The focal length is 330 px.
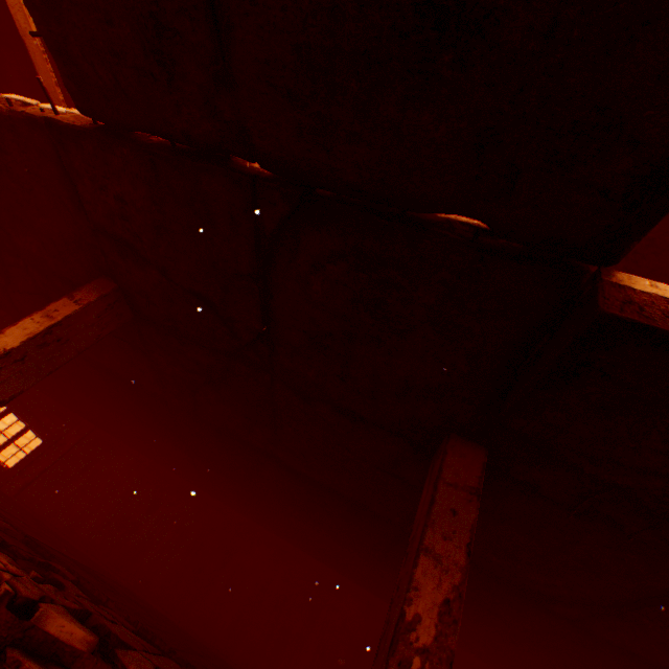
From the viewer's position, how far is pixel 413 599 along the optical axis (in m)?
2.42

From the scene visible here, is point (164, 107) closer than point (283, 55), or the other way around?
point (283, 55)

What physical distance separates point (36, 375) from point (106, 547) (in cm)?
752

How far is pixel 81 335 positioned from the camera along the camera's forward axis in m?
4.36

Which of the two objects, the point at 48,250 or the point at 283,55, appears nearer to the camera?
the point at 283,55

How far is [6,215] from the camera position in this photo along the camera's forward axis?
4.98 m

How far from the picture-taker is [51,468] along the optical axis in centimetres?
1020

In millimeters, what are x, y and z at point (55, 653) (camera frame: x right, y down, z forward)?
(-2036, 2335, 2445)

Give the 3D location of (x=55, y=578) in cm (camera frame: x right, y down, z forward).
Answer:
(-324, 284, 389)

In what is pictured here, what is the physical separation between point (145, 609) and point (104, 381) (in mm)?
4692

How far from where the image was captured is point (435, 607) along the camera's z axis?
240cm

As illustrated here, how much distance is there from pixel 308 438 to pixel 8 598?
3.25 m

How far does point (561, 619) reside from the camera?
4855 mm

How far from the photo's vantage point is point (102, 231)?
157 inches

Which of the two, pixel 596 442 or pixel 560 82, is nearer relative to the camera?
pixel 560 82

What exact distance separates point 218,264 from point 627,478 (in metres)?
3.95

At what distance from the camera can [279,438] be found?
5457 millimetres

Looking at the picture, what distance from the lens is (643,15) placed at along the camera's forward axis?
1.15 m

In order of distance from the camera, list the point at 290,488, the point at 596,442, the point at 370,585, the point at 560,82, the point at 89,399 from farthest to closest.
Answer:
the point at 89,399 > the point at 370,585 > the point at 290,488 > the point at 596,442 > the point at 560,82

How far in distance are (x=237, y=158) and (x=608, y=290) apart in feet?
9.37

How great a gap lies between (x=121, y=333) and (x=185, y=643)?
203 inches

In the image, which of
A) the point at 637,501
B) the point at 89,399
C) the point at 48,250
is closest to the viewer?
the point at 637,501

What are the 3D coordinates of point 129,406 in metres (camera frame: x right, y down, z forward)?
(-5.00, 1.74, 8.14)
